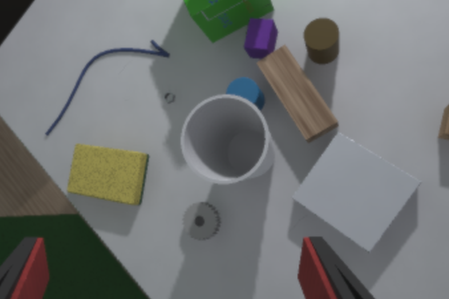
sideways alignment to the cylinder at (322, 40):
right: 0.148 metres
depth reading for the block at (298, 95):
0.429 metres
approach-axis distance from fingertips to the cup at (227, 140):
0.333 metres
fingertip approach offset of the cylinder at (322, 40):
0.324 metres
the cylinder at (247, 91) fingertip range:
0.349 metres
